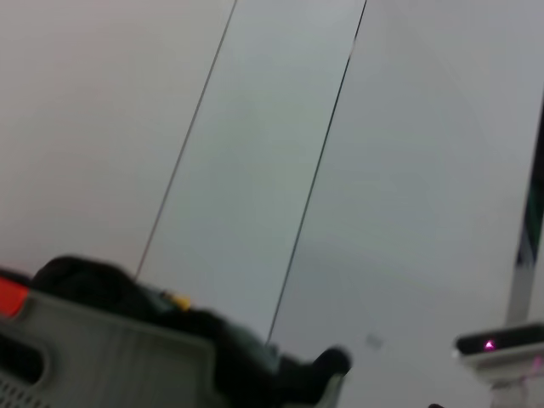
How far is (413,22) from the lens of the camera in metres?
1.10

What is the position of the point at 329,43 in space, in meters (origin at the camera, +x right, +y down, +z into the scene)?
(0.126, -0.327, 1.043)

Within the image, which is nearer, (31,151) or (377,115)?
(31,151)

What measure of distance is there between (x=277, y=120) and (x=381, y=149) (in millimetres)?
248

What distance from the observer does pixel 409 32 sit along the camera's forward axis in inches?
43.15

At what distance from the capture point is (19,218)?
0.54 metres

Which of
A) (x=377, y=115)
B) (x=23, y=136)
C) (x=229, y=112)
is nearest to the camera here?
(x=23, y=136)

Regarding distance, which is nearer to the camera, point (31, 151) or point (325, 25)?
point (31, 151)

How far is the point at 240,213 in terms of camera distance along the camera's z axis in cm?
86.8

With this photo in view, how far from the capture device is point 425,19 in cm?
109.1

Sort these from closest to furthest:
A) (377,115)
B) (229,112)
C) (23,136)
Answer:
(23,136) < (229,112) < (377,115)

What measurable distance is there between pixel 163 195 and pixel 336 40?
0.56 meters

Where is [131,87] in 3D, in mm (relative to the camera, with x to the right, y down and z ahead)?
(-159, -140, 614)

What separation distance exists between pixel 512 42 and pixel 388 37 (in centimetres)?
24.1

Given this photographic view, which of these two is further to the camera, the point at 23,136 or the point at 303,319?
the point at 303,319

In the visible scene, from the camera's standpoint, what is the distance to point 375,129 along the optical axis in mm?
1066

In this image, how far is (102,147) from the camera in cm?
60.1

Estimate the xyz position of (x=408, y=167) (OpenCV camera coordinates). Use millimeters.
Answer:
(279, -76, 1022)

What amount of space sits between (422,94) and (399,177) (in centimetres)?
17.8

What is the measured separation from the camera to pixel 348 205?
3.423 feet

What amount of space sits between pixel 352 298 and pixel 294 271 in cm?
12.7

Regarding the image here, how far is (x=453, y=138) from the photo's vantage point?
3.298 ft

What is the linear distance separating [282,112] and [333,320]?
0.40m
